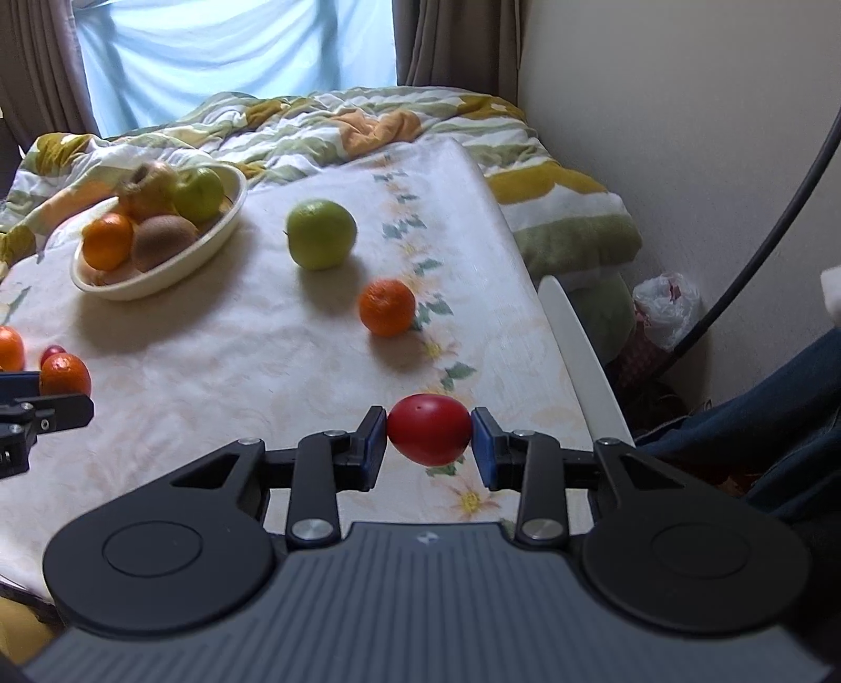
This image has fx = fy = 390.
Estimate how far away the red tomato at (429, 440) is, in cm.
13.2
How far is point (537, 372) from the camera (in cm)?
22.4
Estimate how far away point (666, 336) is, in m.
0.627
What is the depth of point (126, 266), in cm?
28.8
